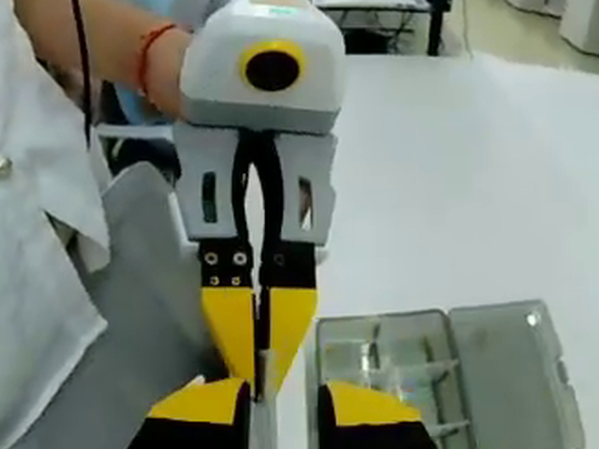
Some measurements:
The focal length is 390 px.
How far is it from the spot at (150, 84) over to the box @ (514, 384)?
[1] 60.3 centimeters [2] 95.2 centimeters [3] 38.2 centimeters
Answer: 3
depth of the box @ (514, 384)
[1] 261.2 centimeters [2] 60.6 centimeters [3] 125.8 centimeters [4] 29.2 centimeters
Answer: 4
How far away from the viewer does the spot at (150, 84) sit?
[1] 22.7 centimeters [2] 10.8 centimeters
Answer: 1
What's the length of the vector from the spot at (585, 194) to the spot at (347, 159)?
[1] 38.5 centimeters [2] 25.5 centimeters [3] 58.1 centimeters [4] 16.9 centimeters
Answer: 1
From where the camera stands, is the spot at (347, 159) or the spot at (444, 446) closer?
[1] the spot at (444, 446) [2] the spot at (347, 159)
Answer: 1
Estimate the camera's range to the spot at (269, 30).
[1] 13.8 centimeters [2] 6.4 centimeters
Answer: 1
Distance of the spot at (68, 188) from the lens?
[1] 21.3 centimeters [2] 46.8 centimeters
Answer: 1
Work out how far the spot at (585, 194) is from the camera's viewpoint.
[1] 24.6 centimeters [2] 48.0 centimeters
Answer: 2
